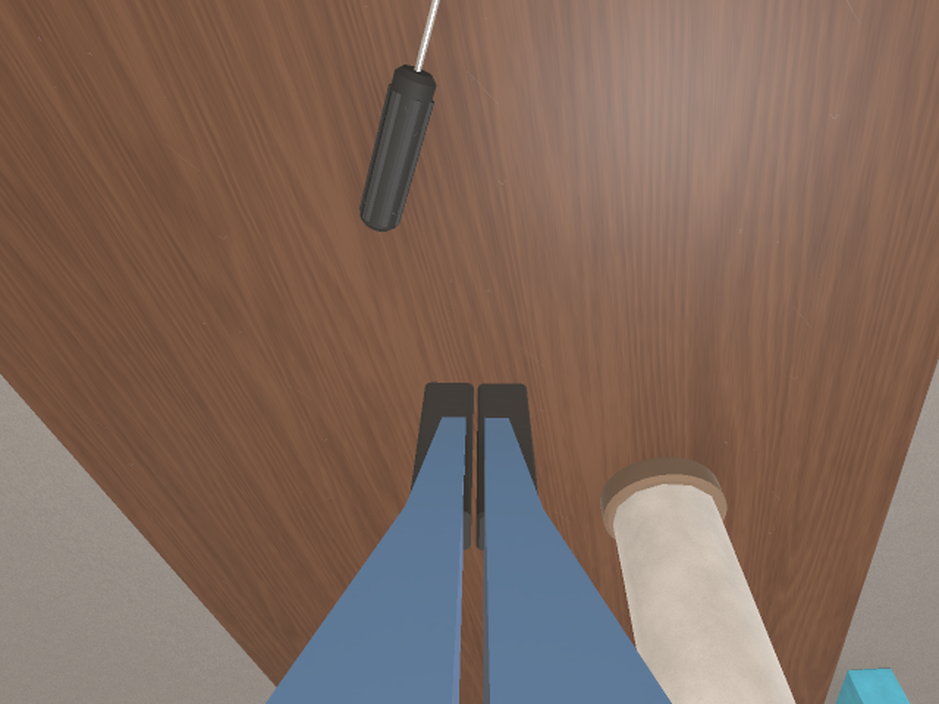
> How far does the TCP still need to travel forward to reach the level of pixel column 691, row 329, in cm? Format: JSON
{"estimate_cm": 20.5}
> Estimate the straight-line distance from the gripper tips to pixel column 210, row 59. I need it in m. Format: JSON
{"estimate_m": 0.248}
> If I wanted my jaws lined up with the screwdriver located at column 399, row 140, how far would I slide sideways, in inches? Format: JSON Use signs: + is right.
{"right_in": -1.5}
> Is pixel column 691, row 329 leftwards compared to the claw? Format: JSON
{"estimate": false}
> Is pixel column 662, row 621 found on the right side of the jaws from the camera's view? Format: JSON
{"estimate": true}
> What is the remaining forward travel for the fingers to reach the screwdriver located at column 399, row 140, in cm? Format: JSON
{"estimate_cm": 18.6}
